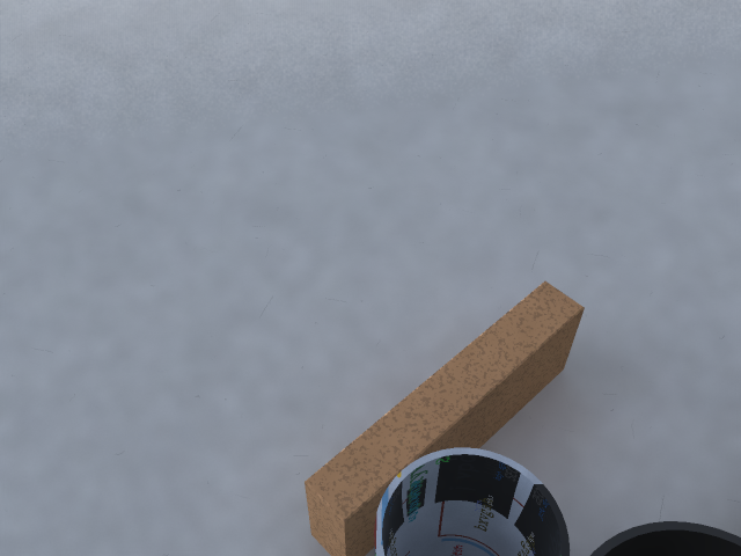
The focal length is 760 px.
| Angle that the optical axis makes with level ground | 49° |
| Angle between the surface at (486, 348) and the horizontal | 0° |
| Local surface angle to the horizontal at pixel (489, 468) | 89° |
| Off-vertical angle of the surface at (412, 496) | 3° |
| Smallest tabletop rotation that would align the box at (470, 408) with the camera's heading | 46° |
